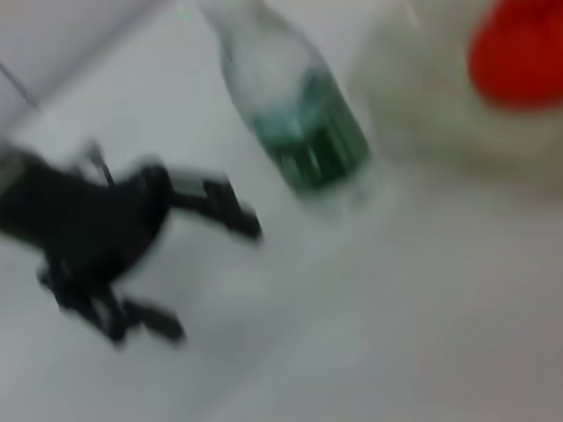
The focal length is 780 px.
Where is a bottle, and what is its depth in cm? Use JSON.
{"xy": [287, 96], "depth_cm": 44.5}
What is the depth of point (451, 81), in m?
0.539
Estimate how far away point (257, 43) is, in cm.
43.6
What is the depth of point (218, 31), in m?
0.435
